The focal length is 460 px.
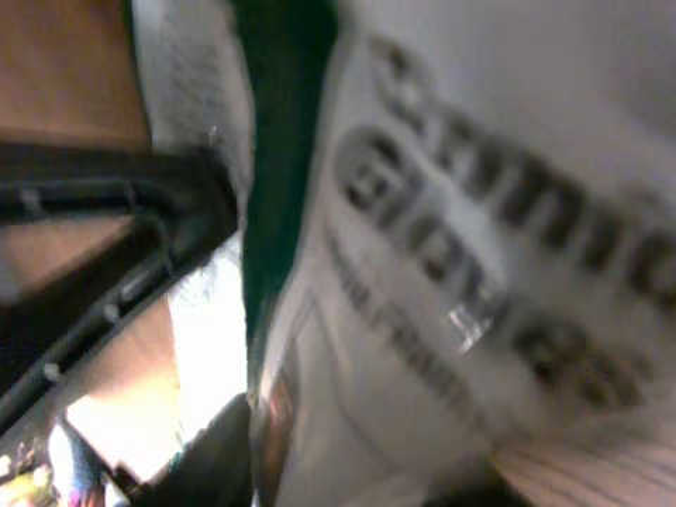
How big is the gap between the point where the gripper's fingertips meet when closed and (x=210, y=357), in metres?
0.057

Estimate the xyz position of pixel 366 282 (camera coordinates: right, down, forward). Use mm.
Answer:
(5, 5, 78)

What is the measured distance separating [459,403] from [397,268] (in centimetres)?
2.5

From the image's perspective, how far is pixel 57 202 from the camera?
7.5cm

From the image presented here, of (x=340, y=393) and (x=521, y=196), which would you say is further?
(x=340, y=393)

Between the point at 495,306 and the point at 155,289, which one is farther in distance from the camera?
the point at 155,289

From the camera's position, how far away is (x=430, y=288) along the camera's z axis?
73 mm

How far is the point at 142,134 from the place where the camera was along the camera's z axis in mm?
105

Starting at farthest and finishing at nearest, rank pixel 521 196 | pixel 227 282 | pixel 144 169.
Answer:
pixel 227 282 > pixel 144 169 > pixel 521 196

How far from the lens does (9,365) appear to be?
0.085 metres

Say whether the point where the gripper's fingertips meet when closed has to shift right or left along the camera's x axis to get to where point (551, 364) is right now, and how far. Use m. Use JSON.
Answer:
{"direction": "right", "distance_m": 0.032}

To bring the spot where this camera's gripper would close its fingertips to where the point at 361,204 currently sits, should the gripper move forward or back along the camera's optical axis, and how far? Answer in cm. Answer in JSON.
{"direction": "back", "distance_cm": 1.9}

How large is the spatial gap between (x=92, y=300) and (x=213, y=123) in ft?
0.135

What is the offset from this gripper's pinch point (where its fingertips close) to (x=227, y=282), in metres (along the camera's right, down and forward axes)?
(-0.025, -0.028, 0.012)

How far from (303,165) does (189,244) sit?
1.11 inches

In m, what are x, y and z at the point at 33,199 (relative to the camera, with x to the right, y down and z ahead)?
(-0.049, -0.009, 0.072)

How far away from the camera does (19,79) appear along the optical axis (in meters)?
0.133

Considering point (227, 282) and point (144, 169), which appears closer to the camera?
point (144, 169)

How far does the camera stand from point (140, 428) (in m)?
0.275

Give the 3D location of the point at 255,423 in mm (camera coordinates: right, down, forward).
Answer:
(-15, 31, 83)

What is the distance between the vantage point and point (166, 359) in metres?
0.176

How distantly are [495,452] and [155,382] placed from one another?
0.170 metres

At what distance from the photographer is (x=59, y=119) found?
0.128m

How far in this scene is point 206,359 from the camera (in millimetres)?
142

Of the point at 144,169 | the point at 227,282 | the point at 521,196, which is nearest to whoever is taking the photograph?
the point at 521,196
